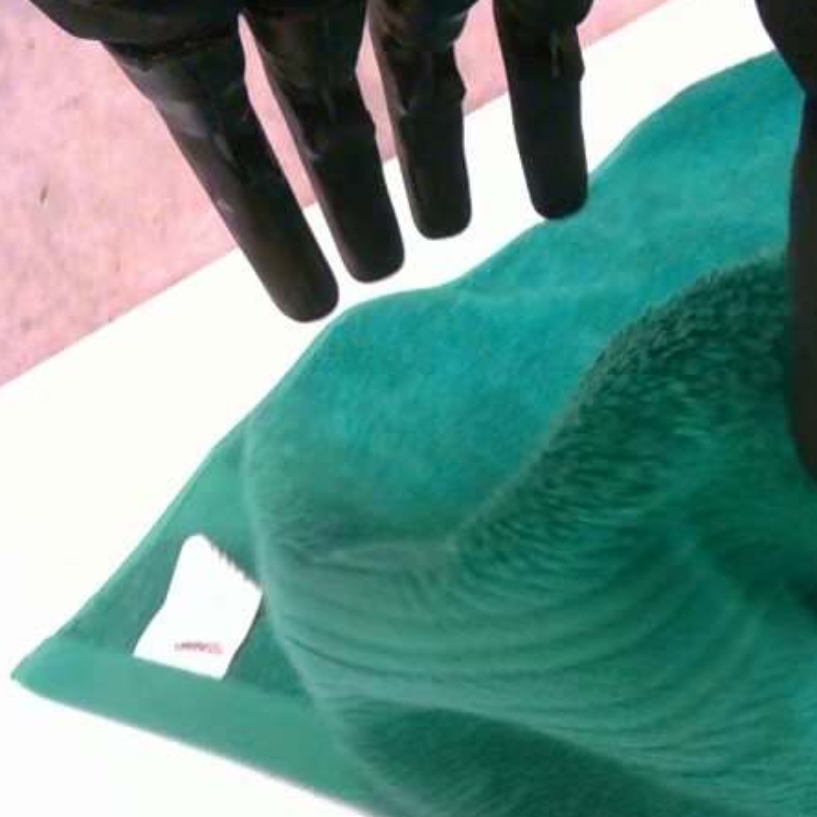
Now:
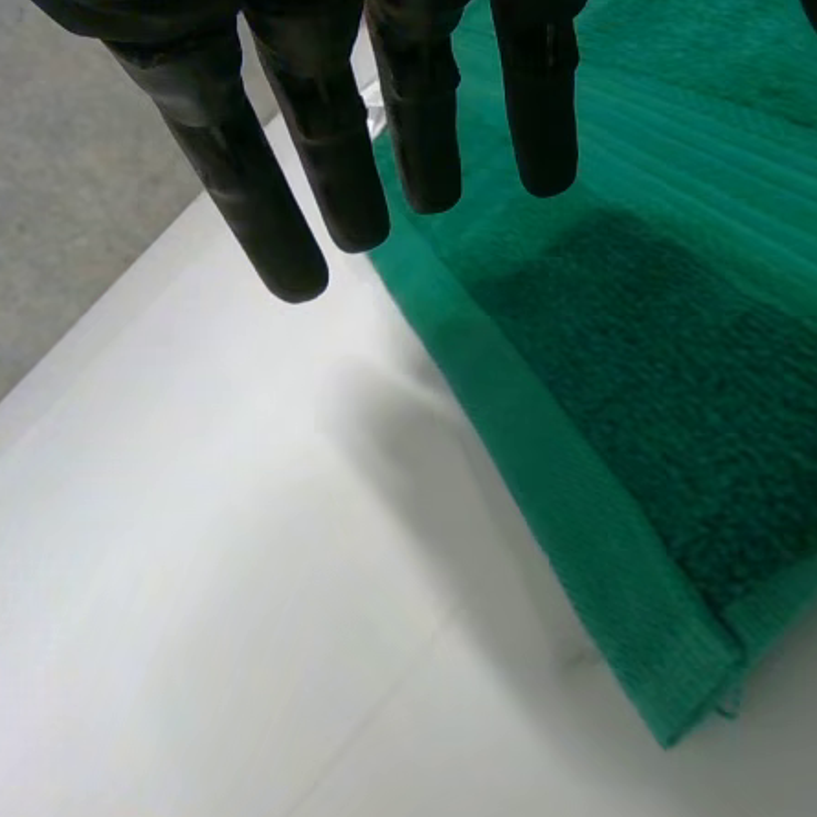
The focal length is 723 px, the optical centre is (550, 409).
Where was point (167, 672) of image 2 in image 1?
out of view
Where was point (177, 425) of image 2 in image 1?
out of view
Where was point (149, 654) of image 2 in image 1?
out of view
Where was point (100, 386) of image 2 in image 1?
out of view
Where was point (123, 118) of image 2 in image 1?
[10, 262]
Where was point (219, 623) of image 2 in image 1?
out of view
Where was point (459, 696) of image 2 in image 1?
out of view
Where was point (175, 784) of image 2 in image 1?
out of view
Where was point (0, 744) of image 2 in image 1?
out of view
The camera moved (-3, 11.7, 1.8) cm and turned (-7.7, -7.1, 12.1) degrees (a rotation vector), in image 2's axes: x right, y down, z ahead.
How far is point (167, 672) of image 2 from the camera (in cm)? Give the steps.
Match in image 1: out of view, so can't triangulate
Depth by eye ≈ 20.1 cm
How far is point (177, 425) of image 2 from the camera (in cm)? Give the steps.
Match in image 1: out of view, so can't triangulate
Depth by eye ≈ 30.7 cm
